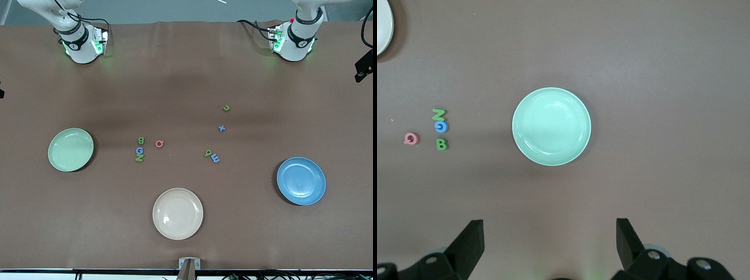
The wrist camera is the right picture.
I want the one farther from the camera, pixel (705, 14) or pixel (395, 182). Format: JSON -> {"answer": "pixel (395, 182)"}
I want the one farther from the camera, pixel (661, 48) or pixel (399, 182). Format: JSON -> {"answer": "pixel (399, 182)"}
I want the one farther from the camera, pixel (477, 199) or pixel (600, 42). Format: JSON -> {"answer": "pixel (477, 199)"}
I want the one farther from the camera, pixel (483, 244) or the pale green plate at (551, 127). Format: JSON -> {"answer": "pale green plate at (551, 127)"}
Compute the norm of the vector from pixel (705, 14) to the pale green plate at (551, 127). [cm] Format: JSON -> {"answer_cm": 45.8}
